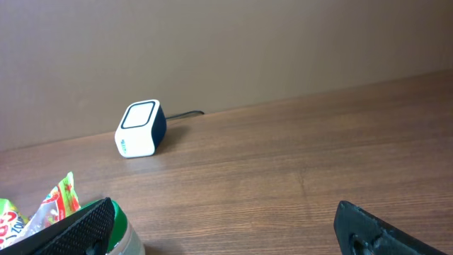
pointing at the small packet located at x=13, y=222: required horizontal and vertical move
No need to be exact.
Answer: 304 millimetres to the left; 189 millimetres down
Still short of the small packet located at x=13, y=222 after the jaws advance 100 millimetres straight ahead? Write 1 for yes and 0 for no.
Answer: 1
